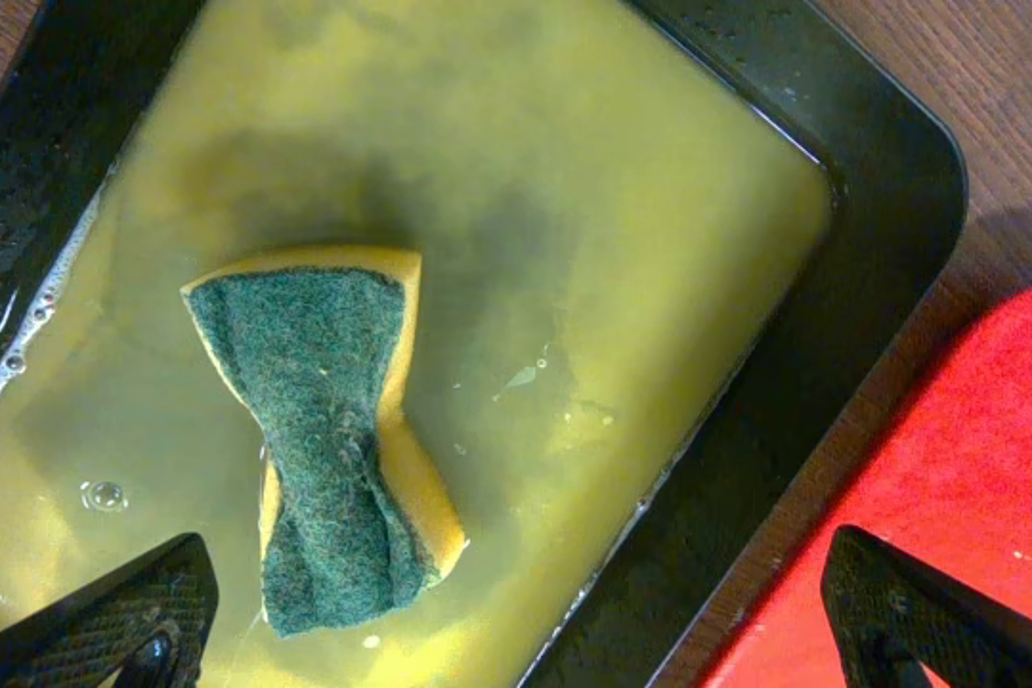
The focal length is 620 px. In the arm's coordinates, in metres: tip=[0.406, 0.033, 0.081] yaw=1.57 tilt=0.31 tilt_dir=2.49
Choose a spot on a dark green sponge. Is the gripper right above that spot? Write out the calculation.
Dark green sponge: pixel (299, 325)
Where the gripper would land: (463, 398)
Gap right in the picture ≈ -0.039 m
Gap up in the picture ≈ 0.028 m
Picture right, in the arm's axes = (cos(yaw), sin(yaw)) = (cos(1.57), sin(1.57)) = (0.001, 1.000)
Picture up, in the arm's axes = (-sin(yaw), cos(yaw)) = (-1.000, 0.001)
Move = gap right × picture right + gap up × picture up = -0.039 × (0.001, 1.000) + 0.028 × (-1.000, 0.001) = (-0.028, -0.039) m
Goal = tip + move = (0.406, 0.033) + (-0.028, -0.039) = (0.378, -0.006) m
Distance to move = √((-0.028)² + (-0.039)²) = 0.048 m
Lined up (within 0.02 m)? 0.048 ≥ 0.02, so no
